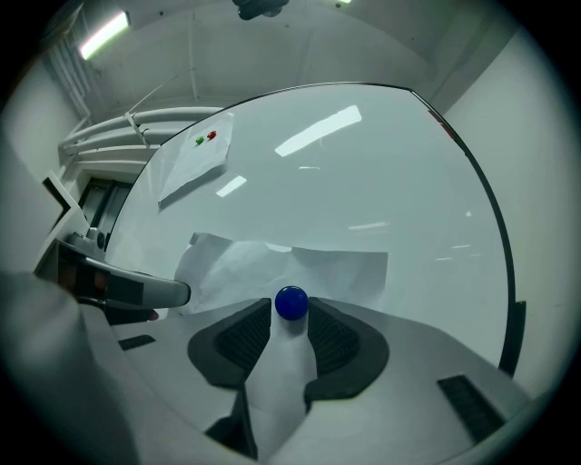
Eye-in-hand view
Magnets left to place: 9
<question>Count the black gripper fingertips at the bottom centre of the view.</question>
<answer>There are two black gripper fingertips.</answer>
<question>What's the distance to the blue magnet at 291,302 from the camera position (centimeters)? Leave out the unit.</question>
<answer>11.0</answer>
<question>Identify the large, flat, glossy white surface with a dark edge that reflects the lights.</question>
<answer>It is a whiteboard.</answer>
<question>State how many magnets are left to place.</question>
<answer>9 magnets</answer>
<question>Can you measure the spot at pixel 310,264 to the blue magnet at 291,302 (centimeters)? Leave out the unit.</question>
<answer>3.8</answer>
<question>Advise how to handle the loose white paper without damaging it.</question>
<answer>Hold it gently and avoid creasing it.</answer>
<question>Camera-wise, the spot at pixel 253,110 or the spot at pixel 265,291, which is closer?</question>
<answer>spot at pixel 265,291</answer>
